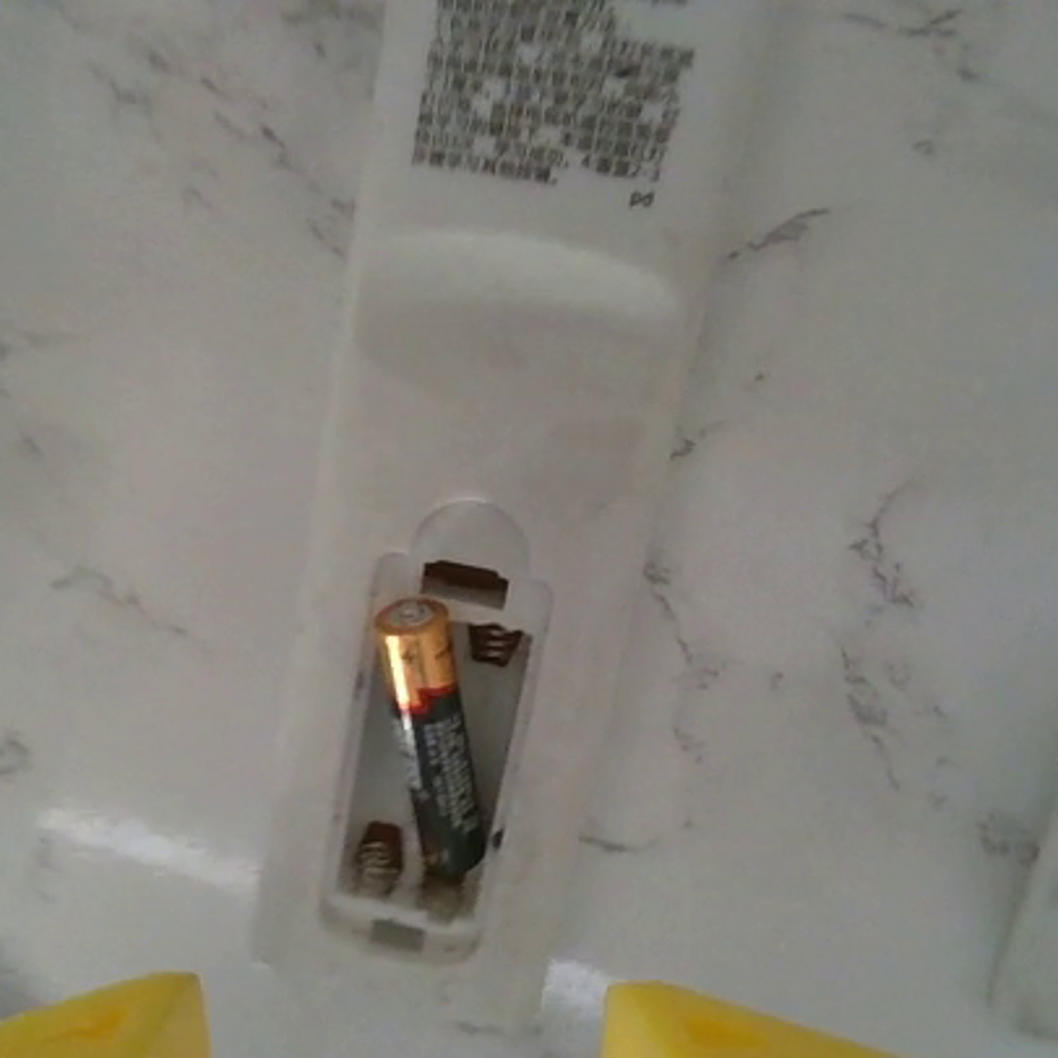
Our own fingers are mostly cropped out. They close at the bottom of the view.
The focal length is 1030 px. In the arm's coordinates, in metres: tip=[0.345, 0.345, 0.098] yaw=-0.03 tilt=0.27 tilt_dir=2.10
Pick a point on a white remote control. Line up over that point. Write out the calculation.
White remote control: at (509, 496)
Spot straight below the gripper: (466, 803)
Error right in the image ≈ 0.006 m
Error up in the image ≈ 0.044 m
Image right, in the arm's axes = (cos(yaw), sin(yaw)) = (cos(-0.03), sin(-0.03)) = (1.000, -0.030)
Image up, in the arm's axes = (-sin(yaw), cos(yaw)) = (0.030, 1.000)
Move = error right · image right + error up · image up = 0.006 · (1.000, -0.030) + 0.044 · (0.030, 1.000) = (0.007, 0.044) m
New position = tip + move = (0.345, 0.345) + (0.007, 0.044) = (0.352, 0.389) m
Distance to move = √(0.007² + 0.044²) = 0.045 m
Lined up before moving (within 0.02 m)? 0.045 ≥ 0.02, so no
